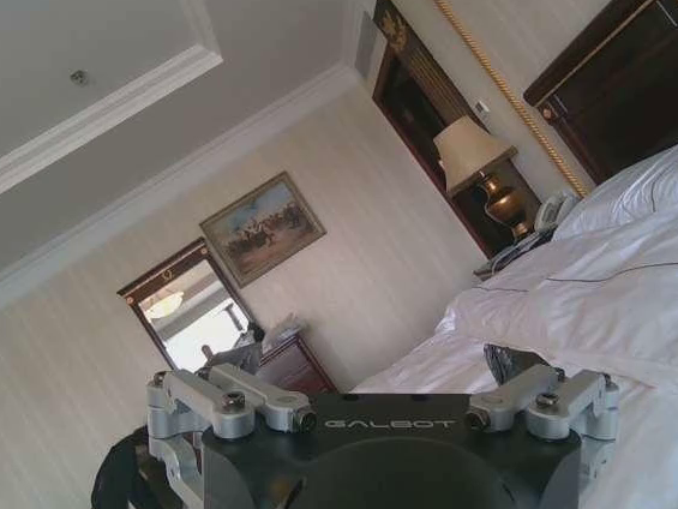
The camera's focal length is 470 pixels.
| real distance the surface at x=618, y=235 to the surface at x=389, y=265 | 286 centimeters |
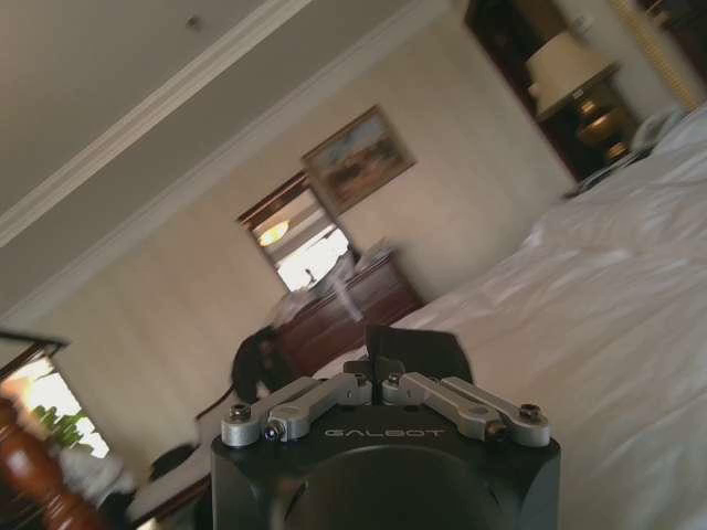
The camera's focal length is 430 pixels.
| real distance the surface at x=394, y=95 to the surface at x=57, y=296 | 373 centimeters |
